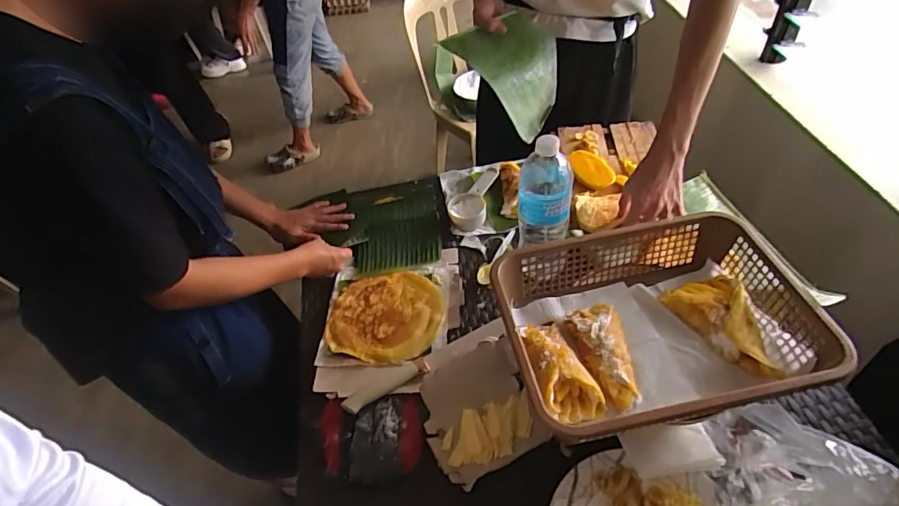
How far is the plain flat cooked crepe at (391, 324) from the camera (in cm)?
81.9
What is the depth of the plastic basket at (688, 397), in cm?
63.3
